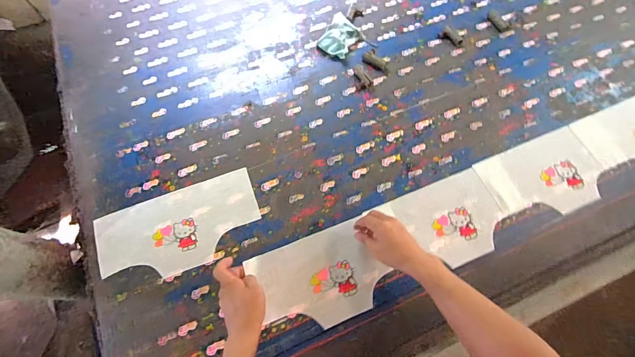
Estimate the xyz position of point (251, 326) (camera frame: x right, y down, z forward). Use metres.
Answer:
(-0.104, 0.232, 0.509)

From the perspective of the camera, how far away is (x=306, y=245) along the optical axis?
637 millimetres

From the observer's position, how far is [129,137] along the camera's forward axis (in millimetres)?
733

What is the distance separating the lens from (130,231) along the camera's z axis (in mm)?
657

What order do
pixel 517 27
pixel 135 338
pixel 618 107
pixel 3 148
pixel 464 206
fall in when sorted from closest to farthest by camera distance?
pixel 135 338
pixel 464 206
pixel 618 107
pixel 517 27
pixel 3 148

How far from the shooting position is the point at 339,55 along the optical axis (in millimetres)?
804

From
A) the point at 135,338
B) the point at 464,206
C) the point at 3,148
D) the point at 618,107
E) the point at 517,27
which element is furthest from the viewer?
the point at 3,148

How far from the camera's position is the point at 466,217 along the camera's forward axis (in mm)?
663

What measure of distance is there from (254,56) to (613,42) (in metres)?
0.91

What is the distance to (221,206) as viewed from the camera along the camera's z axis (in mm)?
672

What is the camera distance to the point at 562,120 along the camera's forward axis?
738 millimetres

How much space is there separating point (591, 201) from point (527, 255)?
191 millimetres

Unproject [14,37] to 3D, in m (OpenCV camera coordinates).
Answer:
(-1.392, -0.649, 1.491)

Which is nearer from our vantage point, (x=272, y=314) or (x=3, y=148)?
(x=272, y=314)

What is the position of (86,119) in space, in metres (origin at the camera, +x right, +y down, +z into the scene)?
(-0.539, -0.138, 0.756)

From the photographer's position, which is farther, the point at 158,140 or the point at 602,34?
the point at 602,34

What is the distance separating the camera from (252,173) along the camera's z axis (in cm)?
70.0

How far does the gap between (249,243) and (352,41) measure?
22.22 inches

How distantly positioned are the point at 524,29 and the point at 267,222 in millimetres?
820

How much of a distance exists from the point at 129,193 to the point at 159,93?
256mm

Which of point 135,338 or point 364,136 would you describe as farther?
point 364,136

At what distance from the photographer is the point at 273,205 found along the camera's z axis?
0.68 metres

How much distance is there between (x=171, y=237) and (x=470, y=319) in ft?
1.81
